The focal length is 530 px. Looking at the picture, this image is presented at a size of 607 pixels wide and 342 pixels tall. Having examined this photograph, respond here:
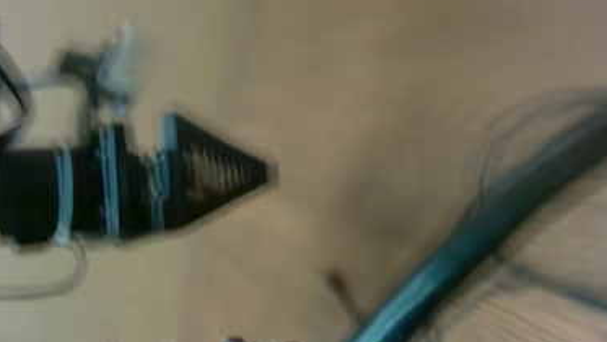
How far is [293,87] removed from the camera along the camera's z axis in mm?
690

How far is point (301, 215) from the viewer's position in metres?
0.612

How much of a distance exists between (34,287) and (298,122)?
0.510 meters

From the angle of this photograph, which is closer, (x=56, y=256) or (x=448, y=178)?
(x=448, y=178)

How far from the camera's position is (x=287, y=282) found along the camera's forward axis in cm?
60.9

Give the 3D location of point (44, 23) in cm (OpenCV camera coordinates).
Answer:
(-38.5, -21.9, 76.6)

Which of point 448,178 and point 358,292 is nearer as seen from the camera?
point 448,178

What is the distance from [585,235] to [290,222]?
0.356 m

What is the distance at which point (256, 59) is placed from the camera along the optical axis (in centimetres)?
81.8

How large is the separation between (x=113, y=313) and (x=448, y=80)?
0.690 meters

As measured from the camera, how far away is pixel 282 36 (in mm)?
750

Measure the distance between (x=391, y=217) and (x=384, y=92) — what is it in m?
0.126

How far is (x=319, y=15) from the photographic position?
0.664 metres

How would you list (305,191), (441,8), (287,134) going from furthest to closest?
(287,134) > (305,191) > (441,8)

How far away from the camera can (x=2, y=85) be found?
0.289 m

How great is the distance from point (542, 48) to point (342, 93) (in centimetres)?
24.3

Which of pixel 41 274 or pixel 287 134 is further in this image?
pixel 41 274

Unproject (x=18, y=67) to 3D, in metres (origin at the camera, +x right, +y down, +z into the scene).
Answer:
(-0.421, -0.153, 0.759)

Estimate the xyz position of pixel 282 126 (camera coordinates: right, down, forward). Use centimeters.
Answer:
(-2.9, -5.9, 69.7)

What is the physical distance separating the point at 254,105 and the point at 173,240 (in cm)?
29.3

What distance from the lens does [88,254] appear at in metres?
0.845

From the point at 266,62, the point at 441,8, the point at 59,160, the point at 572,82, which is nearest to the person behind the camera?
the point at 59,160

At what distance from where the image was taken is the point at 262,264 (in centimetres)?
67.0
